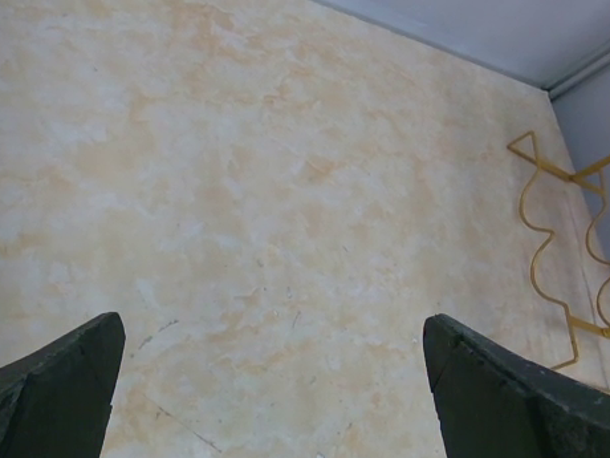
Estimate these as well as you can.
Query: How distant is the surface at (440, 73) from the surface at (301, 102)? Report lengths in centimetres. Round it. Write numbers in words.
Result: twenty-nine centimetres
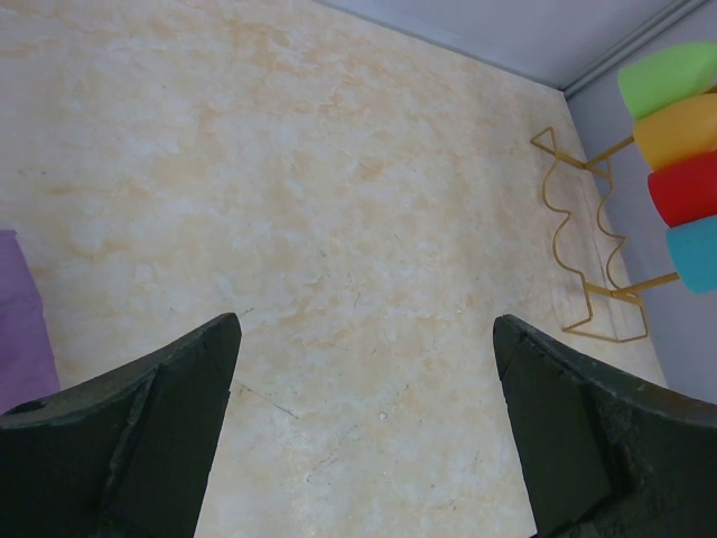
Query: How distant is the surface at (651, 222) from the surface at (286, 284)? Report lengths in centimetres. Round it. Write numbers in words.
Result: seventy-four centimetres
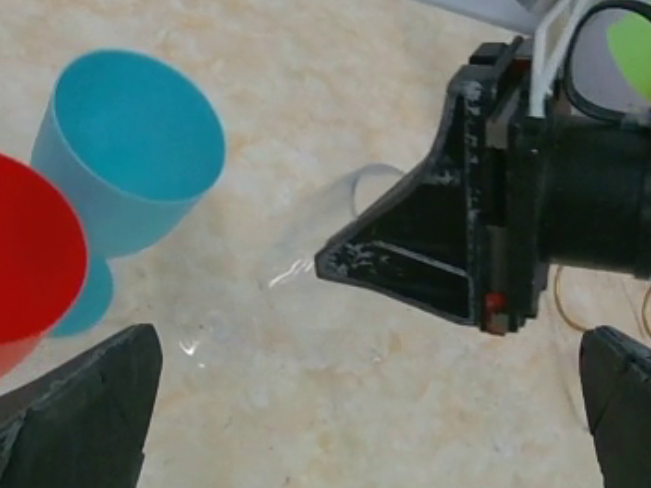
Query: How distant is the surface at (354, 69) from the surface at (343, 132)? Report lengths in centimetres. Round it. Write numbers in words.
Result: nine centimetres
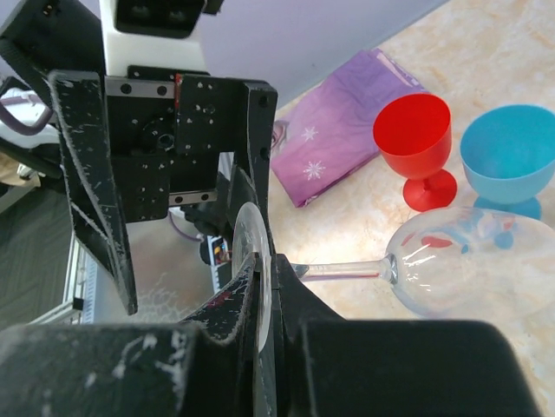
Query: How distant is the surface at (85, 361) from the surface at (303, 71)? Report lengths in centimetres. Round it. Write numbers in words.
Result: eighty centimetres
